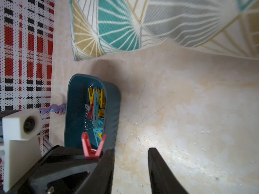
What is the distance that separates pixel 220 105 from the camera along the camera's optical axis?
0.180m

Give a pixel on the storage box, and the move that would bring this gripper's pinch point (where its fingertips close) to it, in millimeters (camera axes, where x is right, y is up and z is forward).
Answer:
(74, 100), offset (-175, 39, 242)

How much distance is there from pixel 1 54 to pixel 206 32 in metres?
0.665

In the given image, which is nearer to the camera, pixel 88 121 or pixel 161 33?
pixel 161 33

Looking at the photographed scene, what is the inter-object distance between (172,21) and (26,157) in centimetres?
23.2

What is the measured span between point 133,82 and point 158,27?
16.5 cm

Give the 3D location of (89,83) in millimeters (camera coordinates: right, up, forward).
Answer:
(-127, 41, 346)

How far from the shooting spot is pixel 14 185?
0.426 ft

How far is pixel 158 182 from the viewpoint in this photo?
2.76 inches

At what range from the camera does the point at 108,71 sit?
0.317 m

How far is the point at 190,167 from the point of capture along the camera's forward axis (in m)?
0.208

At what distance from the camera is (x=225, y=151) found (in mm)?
179

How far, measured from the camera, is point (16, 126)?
12.5cm

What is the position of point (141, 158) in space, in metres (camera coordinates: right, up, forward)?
(0.029, -0.141, 0.266)

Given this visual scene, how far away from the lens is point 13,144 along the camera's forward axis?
13.0cm

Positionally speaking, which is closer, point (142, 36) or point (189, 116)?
point (142, 36)

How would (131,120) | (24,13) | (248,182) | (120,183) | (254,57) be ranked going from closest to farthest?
1. (254,57)
2. (248,182)
3. (131,120)
4. (120,183)
5. (24,13)

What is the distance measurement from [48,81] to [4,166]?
1.783ft
